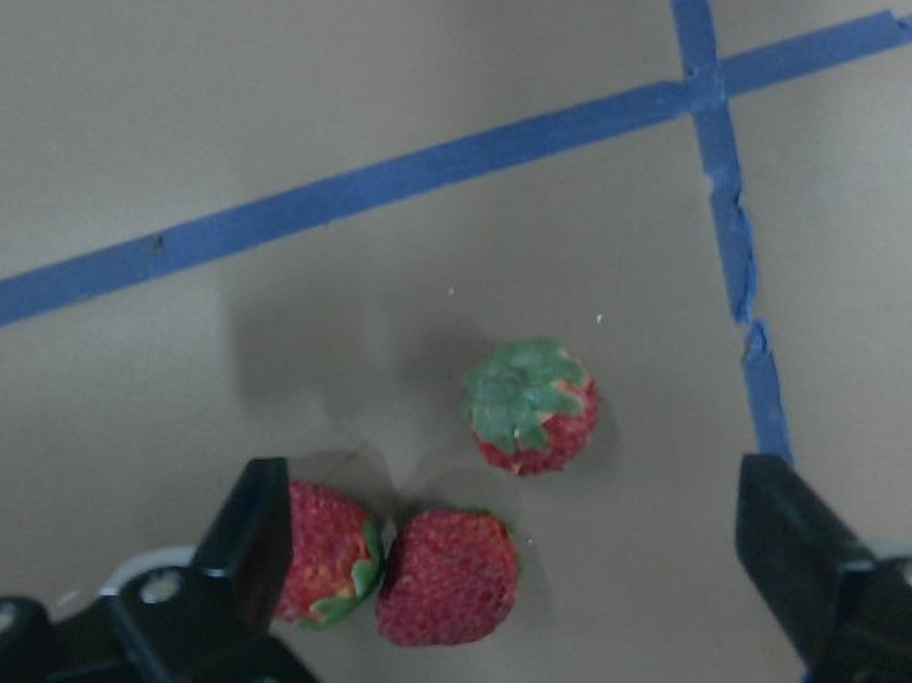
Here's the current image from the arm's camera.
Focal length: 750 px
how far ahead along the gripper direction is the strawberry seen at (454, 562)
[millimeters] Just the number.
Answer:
8
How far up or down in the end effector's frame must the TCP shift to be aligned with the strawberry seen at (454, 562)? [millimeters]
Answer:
down 24
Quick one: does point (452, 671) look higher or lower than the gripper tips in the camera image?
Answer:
Lower
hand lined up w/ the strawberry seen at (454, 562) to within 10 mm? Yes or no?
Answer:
No
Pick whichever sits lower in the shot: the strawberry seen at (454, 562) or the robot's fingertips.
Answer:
The strawberry seen at (454, 562)
